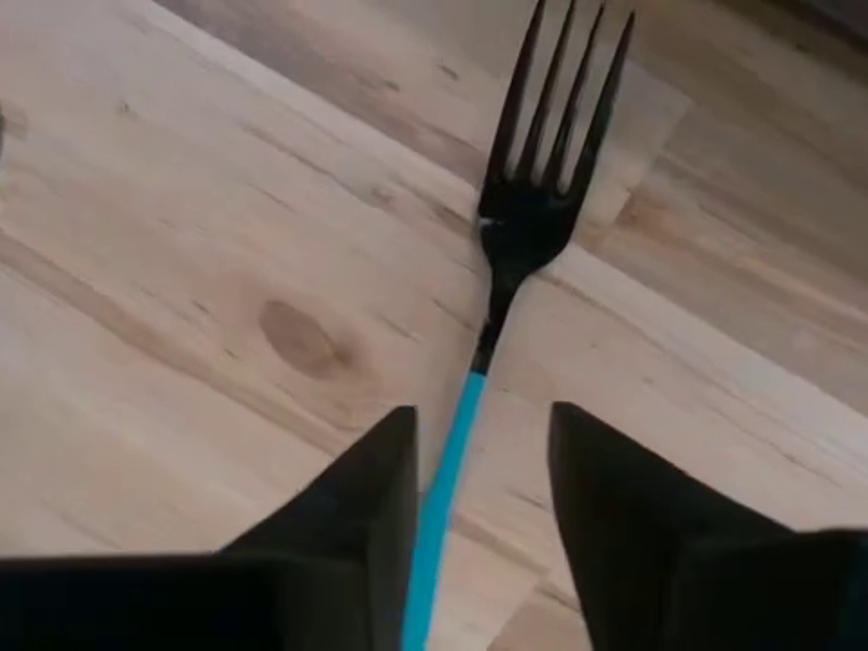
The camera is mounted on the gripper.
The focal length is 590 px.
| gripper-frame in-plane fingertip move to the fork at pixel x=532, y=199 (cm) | right 1.8, up 3.4 |
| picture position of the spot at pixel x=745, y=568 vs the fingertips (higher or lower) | lower |
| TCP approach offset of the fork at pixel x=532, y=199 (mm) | 59 |
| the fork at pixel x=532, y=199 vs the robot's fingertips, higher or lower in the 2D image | higher |
